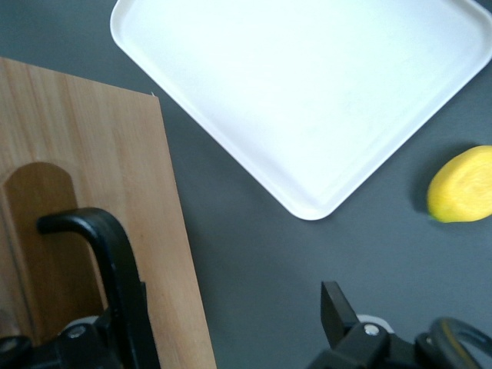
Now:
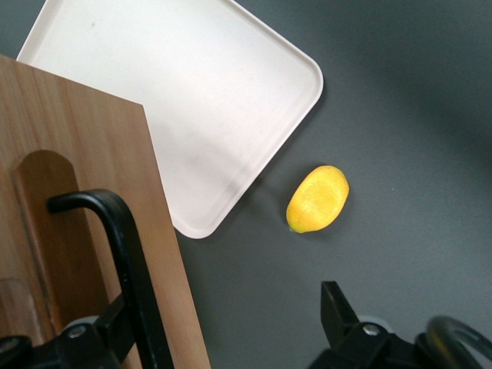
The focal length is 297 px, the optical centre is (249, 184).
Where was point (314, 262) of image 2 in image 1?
[448, 256]
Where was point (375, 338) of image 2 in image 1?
on the gripper
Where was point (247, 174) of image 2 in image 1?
[377, 151]
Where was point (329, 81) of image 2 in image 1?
out of view
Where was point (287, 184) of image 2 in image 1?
[424, 165]
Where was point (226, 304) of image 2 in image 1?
hidden
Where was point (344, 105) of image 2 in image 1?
out of view
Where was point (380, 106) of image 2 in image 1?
out of view
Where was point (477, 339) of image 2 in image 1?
on the gripper
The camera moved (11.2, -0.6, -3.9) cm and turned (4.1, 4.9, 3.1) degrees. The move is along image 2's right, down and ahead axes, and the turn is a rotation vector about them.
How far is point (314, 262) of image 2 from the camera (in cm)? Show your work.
Same point in image 1: (448, 256)
Lens distortion: small
With the camera's turn undone = (448, 256) rotated by (-4.1, -4.9, -3.1) degrees = (420, 265)
Disparity in x = 420 - 314 = 106 px
Pixels from centre = 420 - 249 = 171 px
Depth = (focal length * move right - pixels from centre * move ahead) / disparity = (297 * 11.2 - 171 * (-3.9)) / 106 = (3326.4 - (-666.9)) / 106 = 3993.3 / 106 = 37.7 cm
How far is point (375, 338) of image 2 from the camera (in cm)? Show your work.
Same point in image 1: it moves with the camera, so can't triangulate
Depth by eye ≈ 9.1 cm
